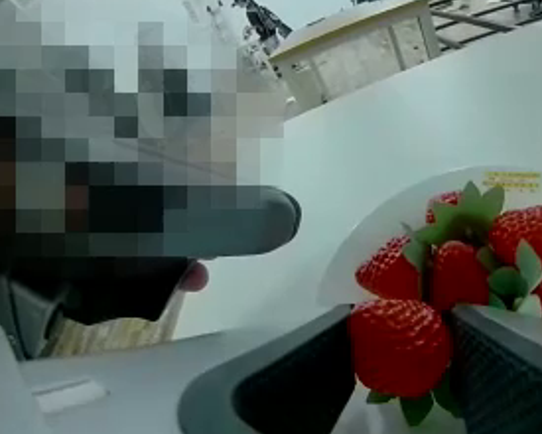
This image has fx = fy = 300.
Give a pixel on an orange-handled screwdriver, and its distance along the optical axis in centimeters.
No orange-handled screwdriver visible.

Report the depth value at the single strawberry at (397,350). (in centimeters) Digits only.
10

